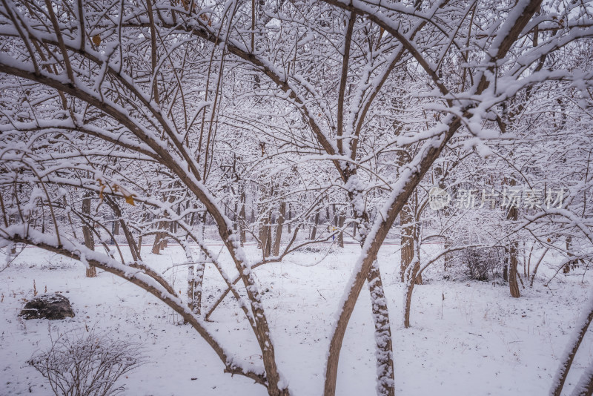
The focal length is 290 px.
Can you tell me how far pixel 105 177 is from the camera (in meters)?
1.59

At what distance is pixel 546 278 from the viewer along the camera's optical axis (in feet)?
34.2

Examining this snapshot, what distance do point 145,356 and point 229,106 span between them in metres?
4.63

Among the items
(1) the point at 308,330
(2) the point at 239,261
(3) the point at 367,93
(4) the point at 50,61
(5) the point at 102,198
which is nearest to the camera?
(4) the point at 50,61

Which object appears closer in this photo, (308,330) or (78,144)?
(78,144)

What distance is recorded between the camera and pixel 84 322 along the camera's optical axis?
20.7ft

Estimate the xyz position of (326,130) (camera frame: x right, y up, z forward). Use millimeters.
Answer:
(424, 958, 4082)

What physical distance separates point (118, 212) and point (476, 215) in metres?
7.65

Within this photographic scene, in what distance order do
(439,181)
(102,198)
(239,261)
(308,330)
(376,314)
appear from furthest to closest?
(308,330)
(439,181)
(376,314)
(239,261)
(102,198)

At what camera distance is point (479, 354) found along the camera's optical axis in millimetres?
5348

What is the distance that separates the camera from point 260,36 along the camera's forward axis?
366 centimetres

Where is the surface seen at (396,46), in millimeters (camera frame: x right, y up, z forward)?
(1132, 1721, 3281)

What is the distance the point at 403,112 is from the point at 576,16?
2.24 meters

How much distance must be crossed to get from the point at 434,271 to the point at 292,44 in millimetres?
10962

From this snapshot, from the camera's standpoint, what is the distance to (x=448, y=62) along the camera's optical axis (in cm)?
415

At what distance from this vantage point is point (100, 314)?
269 inches

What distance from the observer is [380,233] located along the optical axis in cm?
221

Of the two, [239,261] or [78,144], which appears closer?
[239,261]

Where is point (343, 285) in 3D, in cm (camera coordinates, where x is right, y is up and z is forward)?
(157, -293, 962)

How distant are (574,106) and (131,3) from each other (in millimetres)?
7066

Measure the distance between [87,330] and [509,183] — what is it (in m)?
10.9

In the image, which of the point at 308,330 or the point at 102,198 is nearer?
the point at 102,198

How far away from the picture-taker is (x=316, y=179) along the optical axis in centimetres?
454
